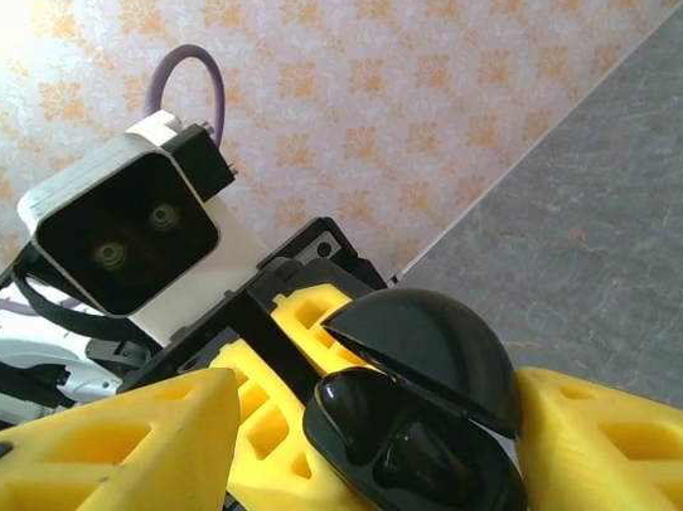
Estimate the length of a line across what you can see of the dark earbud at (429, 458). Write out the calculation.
Real size ≈ 1.6 cm
Opposite edges: (389, 446), (479, 473)
Size in pixels = √((479 - 389)² + (473 - 446)²) = 94 px
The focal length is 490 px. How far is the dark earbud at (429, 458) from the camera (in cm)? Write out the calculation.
Distance = focal length × real size / size in pixels = 490 × 1.6 / 94 = 8.3 cm
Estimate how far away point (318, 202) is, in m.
0.72
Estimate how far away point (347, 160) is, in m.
0.71
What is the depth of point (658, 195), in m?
0.49
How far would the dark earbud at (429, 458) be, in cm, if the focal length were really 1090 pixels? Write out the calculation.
Distance = focal length × real size / size in pixels = 1090 × 1.6 / 94 = 18.6 cm
